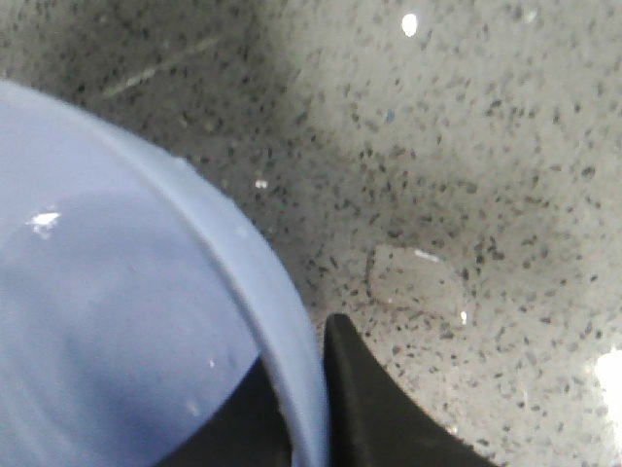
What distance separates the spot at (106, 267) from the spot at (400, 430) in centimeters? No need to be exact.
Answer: 12 cm
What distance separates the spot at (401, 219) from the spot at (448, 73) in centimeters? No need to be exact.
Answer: 4 cm
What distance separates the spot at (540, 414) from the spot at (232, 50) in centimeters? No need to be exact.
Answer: 14 cm
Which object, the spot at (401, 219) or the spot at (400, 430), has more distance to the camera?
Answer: The spot at (401, 219)
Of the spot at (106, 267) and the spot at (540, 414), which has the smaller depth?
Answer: The spot at (540, 414)
